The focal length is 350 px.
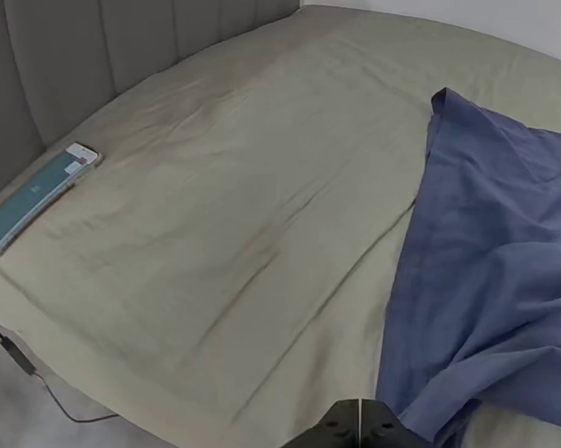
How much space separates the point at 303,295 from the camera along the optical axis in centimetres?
23.9

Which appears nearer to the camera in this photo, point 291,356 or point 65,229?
point 291,356

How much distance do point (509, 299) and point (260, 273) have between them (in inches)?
7.37

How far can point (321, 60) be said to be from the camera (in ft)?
1.889

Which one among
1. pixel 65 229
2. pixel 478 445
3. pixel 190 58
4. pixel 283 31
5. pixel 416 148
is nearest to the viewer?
pixel 478 445

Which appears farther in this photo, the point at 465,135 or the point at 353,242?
the point at 465,135

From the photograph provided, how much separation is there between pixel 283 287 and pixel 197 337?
0.229ft

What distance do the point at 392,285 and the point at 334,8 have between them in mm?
1071

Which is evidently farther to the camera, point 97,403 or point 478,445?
point 97,403

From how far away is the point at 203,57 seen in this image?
63.6 cm

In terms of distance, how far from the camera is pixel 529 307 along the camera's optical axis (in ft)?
0.660

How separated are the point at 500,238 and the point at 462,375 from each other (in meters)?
0.145

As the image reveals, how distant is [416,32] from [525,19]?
0.412 meters

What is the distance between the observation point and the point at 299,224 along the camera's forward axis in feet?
0.944

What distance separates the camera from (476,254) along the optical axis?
0.249m

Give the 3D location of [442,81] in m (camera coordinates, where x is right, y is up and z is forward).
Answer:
(0.260, 0.249, 0.512)

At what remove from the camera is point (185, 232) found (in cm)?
29.1

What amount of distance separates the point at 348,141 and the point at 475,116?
0.565 ft

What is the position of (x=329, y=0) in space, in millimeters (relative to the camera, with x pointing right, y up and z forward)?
(126, 764, 1032)

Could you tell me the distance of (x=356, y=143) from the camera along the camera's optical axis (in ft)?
1.223

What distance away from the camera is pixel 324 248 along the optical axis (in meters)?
0.268

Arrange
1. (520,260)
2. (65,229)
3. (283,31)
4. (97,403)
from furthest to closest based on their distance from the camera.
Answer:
(283,31)
(65,229)
(520,260)
(97,403)

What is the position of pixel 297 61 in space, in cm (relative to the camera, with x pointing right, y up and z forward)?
(1.9, 28.5, 57.4)
